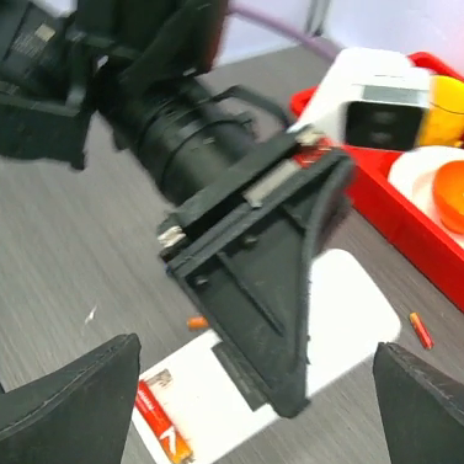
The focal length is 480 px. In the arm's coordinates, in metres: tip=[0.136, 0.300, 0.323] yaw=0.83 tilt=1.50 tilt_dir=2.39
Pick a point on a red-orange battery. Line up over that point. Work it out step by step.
Red-orange battery: pixel (176, 447)
Where the gripper would land: (233, 440)
Gap right in the picture ≈ -0.025 m
Gap up in the picture ≈ -0.002 m
Picture right, in the arm's axes = (cos(yaw), sin(yaw)) = (cos(0.83), sin(0.83)) = (0.675, 0.738)
Picture up, in the arm's axes = (-sin(yaw), cos(yaw)) = (-0.738, 0.675)
Move = gap right × picture right + gap up × picture up = -0.025 × (0.675, 0.738) + (-0.002) × (-0.738, 0.675) = (-0.015, -0.020) m
Goal = tip + move = (0.136, 0.300) + (-0.015, -0.020) = (0.121, 0.280) m
Length of the move = √((-0.015)² + (-0.020)²) = 0.025 m
Lined up to begin with (within 0.02 m)? 0.025 ≥ 0.02, so no
